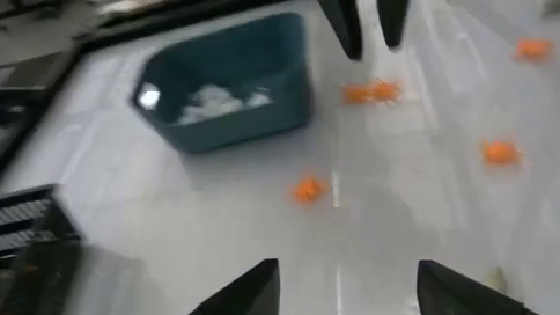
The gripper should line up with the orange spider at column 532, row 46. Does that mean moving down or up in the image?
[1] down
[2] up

2

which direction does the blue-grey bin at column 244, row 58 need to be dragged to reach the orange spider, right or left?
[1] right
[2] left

1

